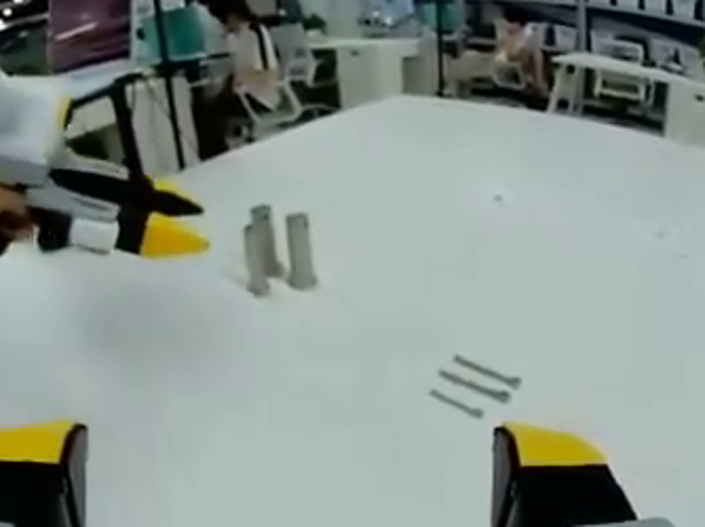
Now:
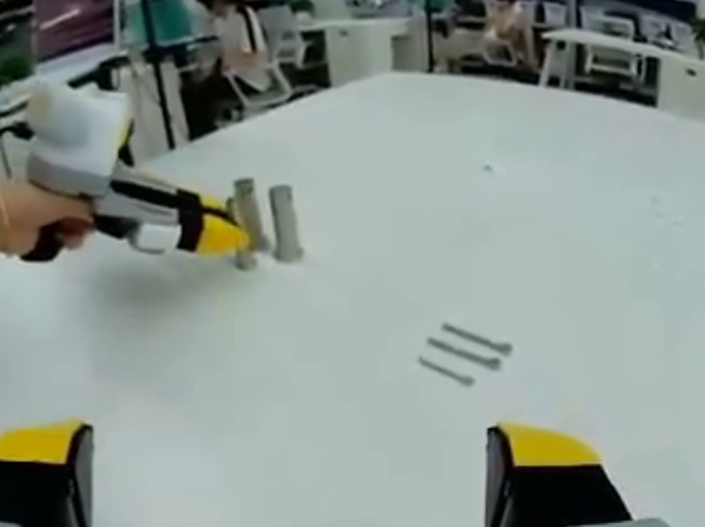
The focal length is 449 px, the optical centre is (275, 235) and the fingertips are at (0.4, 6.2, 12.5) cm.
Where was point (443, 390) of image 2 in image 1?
[452, 420]
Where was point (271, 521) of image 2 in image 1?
out of view
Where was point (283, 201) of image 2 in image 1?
[300, 228]
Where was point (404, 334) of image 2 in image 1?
[415, 364]
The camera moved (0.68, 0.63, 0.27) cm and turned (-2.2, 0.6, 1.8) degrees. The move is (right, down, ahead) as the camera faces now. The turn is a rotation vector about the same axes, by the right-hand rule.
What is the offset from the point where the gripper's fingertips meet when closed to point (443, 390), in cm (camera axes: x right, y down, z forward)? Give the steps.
Same point in image 1: (452, 420)
Lens distortion: too large to triangulate
Estimated depth: about 23.9 cm
Right of the camera: about 9.9 cm
Down from the camera: about 9.1 cm
Offset = (right, down, depth) - fingertips = (9.9, 9.1, 23.9) - (0.4, 6.2, 12.5) = (9.5, 2.9, 11.4) cm
Between the fingers? no
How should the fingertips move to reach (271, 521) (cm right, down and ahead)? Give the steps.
Same point in image 1: out of view, so can't triangulate
Estimated depth: about 18.3 cm
Right of the camera: about -0.2 cm
Down from the camera: about 13.8 cm
Offset = (right, down, depth) - fingertips = (-0.2, 13.8, 18.3) - (0.4, 6.2, 12.5) = (-0.6, 7.6, 5.8) cm
Between the fingers? no
